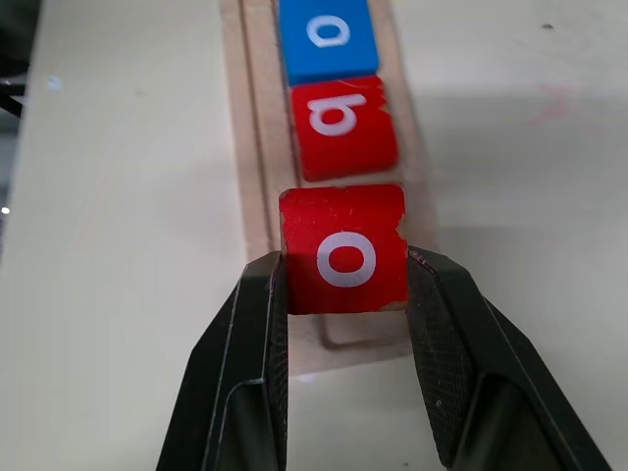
(1) From where this photo was taken, how far away is the blue block near <328, 38>?
Solution: about 13.6 centimetres
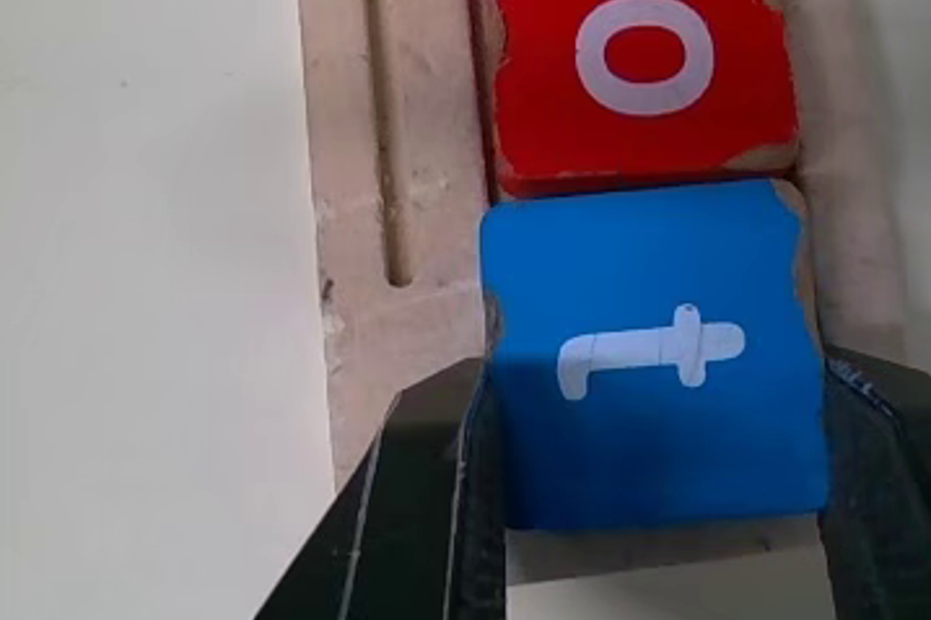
(2) From where this photo was taken, how far away is the red block near <641, 71>?
Solution: about 10.8 centimetres
